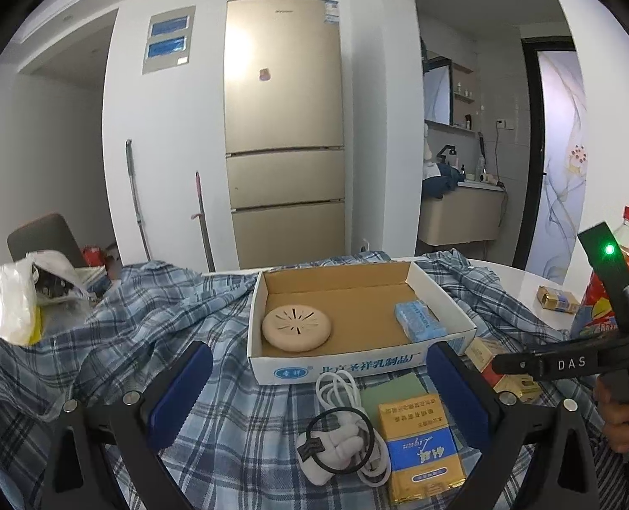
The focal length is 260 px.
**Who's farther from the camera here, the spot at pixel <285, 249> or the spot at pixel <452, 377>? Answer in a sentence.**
The spot at pixel <285, 249> is deeper.

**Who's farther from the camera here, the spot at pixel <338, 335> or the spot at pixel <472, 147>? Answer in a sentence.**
The spot at pixel <472, 147> is deeper.

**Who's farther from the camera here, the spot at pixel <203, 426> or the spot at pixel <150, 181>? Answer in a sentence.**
The spot at pixel <150, 181> is deeper.

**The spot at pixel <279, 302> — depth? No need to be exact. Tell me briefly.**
Roughly 0.36 meters.

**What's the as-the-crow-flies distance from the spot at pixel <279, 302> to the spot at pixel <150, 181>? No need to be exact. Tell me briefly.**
About 1.50 meters, straight-line.

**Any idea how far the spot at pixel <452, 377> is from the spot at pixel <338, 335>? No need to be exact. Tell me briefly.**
Roughly 0.23 meters.

